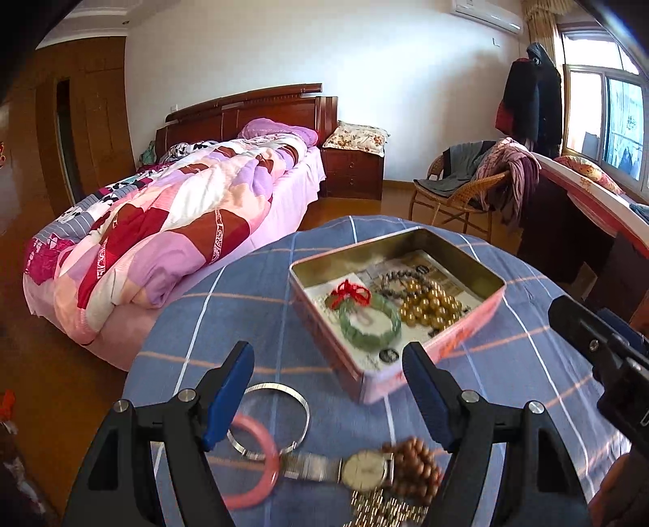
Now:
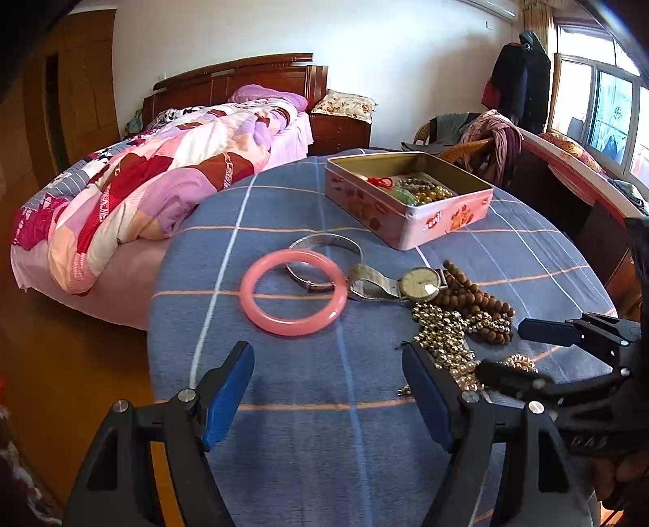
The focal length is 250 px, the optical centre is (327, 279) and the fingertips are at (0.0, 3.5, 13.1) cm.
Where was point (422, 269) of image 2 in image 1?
[370, 453]
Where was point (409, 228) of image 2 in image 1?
[370, 389]
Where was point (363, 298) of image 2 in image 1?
[297, 479]
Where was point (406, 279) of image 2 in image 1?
[350, 461]
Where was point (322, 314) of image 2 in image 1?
[252, 494]
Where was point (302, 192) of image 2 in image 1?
[266, 303]
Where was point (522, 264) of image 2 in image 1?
[525, 393]
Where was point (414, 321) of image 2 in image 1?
[349, 507]
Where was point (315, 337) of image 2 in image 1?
[245, 511]
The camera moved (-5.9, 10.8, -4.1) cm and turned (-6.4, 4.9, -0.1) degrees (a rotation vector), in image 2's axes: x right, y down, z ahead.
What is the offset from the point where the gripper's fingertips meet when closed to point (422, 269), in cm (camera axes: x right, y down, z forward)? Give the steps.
In image 1: (370, 453)
Lens distortion: too large to triangulate
Estimated depth ≈ 19.1 cm
Right of the camera ≈ 7.6 cm
Down from the camera ≈ -0.8 cm
Offset = (right, down, depth) − fingertips = (7.6, -0.8, 19.1) − (0.0, 3.5, 13.1) = (7.6, -4.3, 6.0) cm
Between the fingers? no
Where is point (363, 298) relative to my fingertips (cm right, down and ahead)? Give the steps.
In image 1: (297, 479)
Lens distortion: too large to triangulate
Estimated depth ≈ 18.5 cm
Right of the camera = (x − centre x) × depth / focal length = (363 − 327) × 18.5 / 250 = 2.7 cm
Down from the camera = (y − centre y) × depth / focal length = (298 − 279) × 18.5 / 250 = 1.4 cm
Offset = (right, down, depth) − fingertips = (2.7, 1.4, 18.5) − (0.0, 3.5, 13.1) = (2.7, -2.1, 5.4) cm
Between the fingers? no
